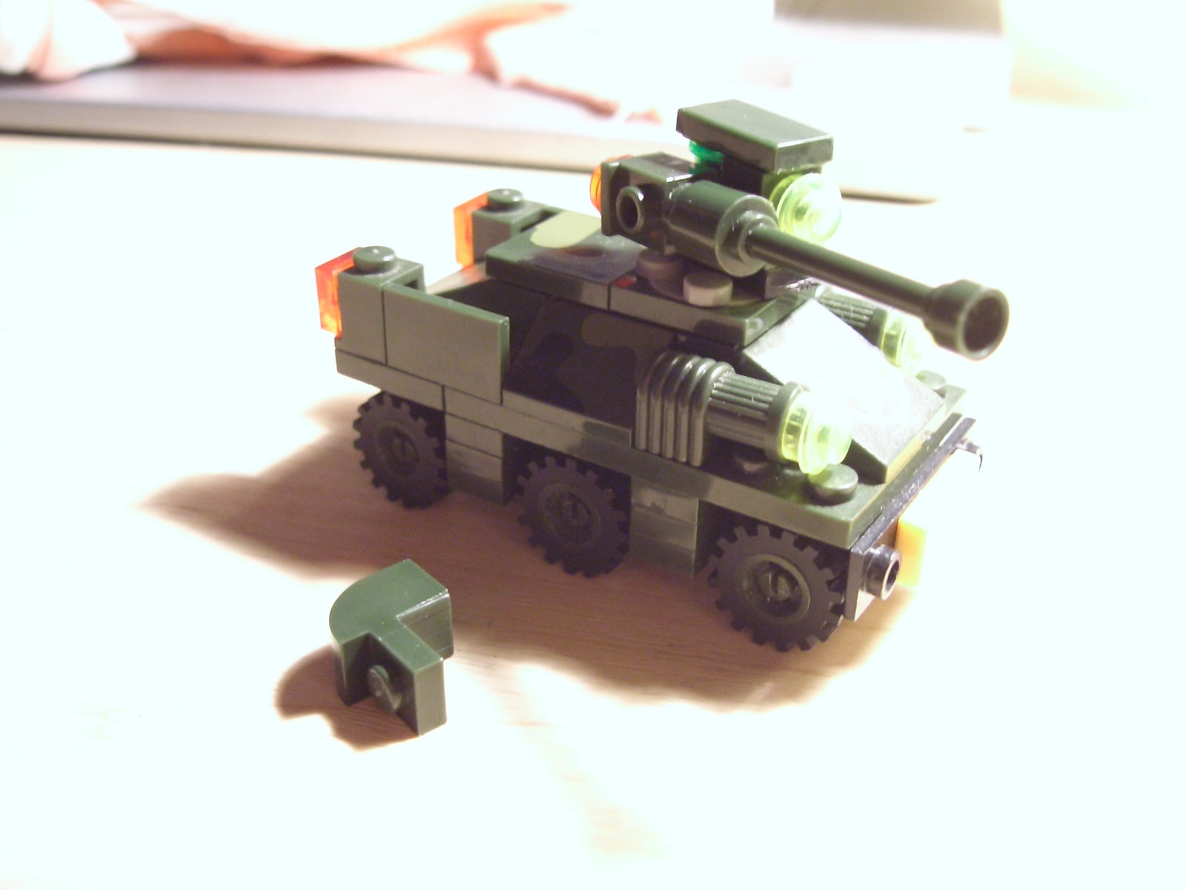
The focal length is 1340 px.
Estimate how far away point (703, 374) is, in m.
0.126
